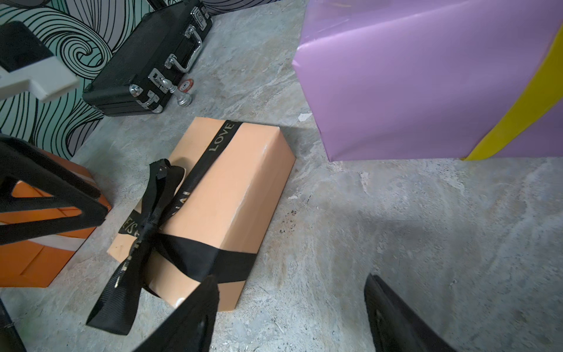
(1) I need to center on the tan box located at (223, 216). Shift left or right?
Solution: left
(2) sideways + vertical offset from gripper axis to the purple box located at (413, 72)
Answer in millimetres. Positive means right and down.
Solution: (78, -86)
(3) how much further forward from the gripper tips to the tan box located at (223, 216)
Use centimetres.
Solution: 7.7
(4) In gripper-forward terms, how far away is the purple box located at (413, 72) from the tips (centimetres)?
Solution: 7.4
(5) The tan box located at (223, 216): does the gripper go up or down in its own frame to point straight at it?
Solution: down
